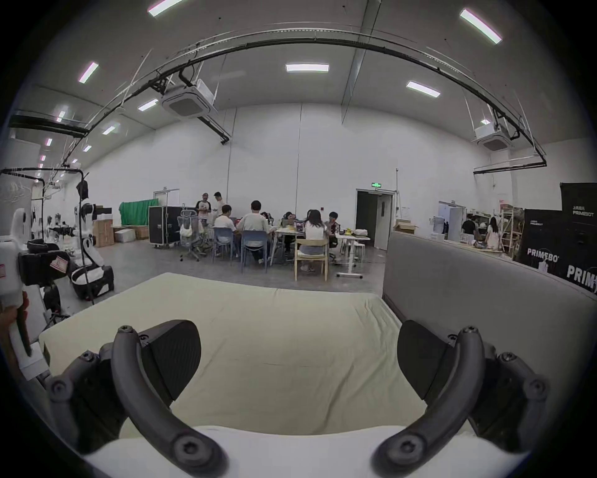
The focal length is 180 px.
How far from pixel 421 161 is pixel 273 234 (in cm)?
643.4

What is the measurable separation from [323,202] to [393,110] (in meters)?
4.773

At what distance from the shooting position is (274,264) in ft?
12.817

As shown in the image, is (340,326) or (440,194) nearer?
(340,326)

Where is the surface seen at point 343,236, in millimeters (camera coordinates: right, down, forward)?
(811, -63, 3158)

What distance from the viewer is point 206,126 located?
5.759 m

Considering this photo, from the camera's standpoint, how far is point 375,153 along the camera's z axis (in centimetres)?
560.6

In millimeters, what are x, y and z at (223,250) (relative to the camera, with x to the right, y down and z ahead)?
(-1865, 261, 4152)

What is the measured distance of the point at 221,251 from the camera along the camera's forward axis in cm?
439.5

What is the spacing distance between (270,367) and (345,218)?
5.830 metres

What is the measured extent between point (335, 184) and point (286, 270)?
378.9 centimetres

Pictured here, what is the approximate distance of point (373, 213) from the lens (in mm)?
6726

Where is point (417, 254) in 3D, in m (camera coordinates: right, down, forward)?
(0.641, 0.080, 0.817)

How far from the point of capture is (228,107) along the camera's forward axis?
5.525 m

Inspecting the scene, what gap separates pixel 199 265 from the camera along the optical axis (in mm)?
3342

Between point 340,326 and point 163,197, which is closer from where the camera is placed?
point 340,326

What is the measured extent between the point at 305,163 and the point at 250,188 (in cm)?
213.9

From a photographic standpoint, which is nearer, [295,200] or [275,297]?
[275,297]

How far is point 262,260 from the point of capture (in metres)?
3.698

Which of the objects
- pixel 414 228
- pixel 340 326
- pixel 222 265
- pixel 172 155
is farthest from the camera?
pixel 172 155

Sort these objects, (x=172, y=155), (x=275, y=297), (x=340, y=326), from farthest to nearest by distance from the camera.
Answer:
(x=172, y=155) > (x=275, y=297) > (x=340, y=326)

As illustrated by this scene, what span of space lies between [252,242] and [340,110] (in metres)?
5.946

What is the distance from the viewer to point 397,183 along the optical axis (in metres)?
5.701
